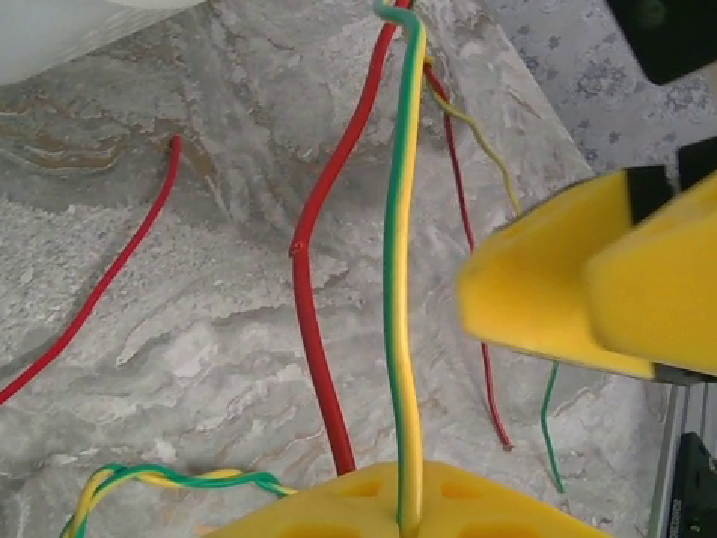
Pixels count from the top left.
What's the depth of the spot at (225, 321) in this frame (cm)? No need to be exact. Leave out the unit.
23
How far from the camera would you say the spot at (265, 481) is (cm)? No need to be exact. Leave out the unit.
22
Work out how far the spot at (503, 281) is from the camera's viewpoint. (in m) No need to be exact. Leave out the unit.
0.14
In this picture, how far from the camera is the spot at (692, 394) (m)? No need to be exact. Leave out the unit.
0.52
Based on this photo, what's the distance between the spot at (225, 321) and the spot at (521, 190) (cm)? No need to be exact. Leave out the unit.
28
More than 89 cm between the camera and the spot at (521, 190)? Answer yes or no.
No
